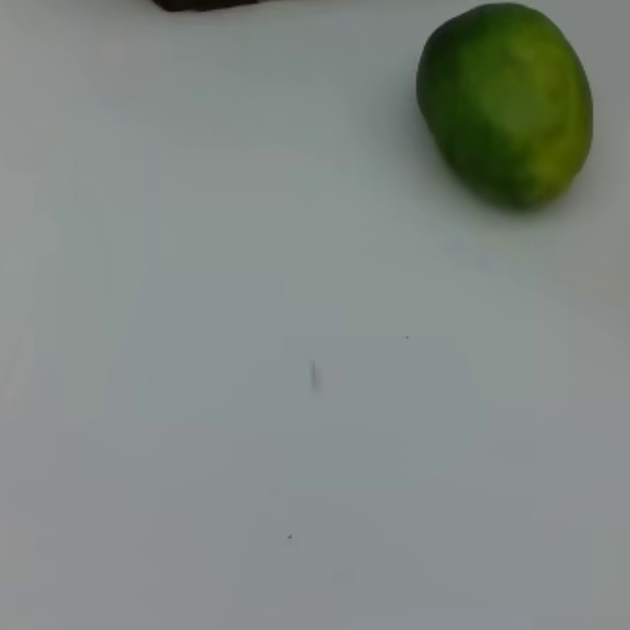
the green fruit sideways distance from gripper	7.8 cm right
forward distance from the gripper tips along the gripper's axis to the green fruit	32.2 cm
